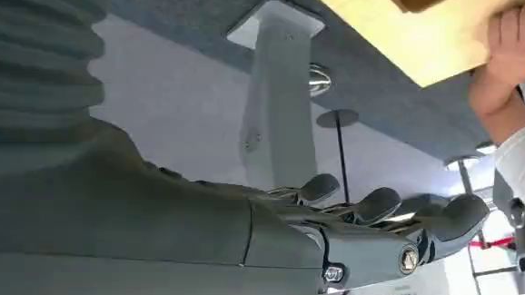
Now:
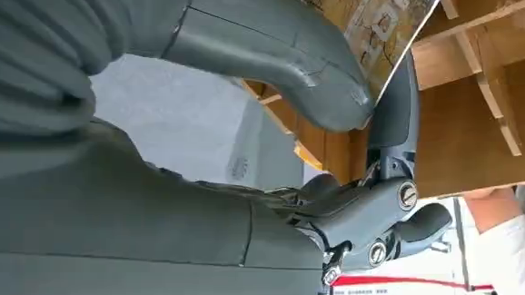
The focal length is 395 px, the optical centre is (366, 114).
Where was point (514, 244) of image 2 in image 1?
out of view
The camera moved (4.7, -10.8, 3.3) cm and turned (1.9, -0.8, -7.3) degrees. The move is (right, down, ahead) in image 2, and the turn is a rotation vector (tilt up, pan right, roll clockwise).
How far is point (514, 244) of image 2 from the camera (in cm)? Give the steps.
Match in image 1: out of view, so can't triangulate
Estimated depth ≈ 72.2 cm
